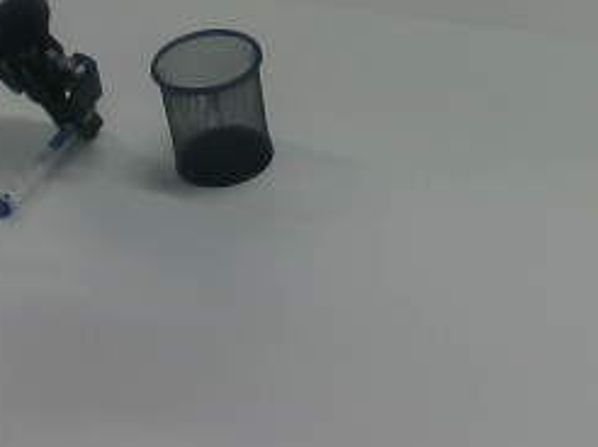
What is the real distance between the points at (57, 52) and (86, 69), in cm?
2.8
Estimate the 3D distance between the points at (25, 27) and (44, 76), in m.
0.059
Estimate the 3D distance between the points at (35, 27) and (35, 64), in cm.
3.9
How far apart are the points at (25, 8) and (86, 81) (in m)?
0.082
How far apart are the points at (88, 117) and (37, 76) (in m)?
0.065
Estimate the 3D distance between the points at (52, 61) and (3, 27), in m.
0.056
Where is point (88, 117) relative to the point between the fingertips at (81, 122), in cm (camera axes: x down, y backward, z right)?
-0.5, 3.9, 1.1
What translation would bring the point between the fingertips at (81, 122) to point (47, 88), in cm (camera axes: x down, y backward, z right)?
-3.1, 7.3, -1.9
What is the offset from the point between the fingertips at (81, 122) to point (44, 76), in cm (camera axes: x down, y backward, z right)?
-4.1, 7.8, -2.0
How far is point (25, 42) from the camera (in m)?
1.175
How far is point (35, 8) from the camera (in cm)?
117.6
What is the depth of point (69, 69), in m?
1.187
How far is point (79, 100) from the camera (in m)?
1.209
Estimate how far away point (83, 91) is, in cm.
120.2
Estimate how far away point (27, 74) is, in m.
1.206
